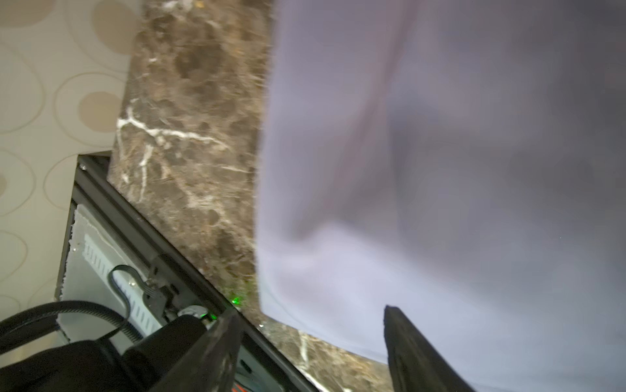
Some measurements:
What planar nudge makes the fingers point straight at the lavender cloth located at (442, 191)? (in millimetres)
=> 85 mm right and 26 mm up
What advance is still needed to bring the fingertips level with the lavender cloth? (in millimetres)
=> approximately 68 mm
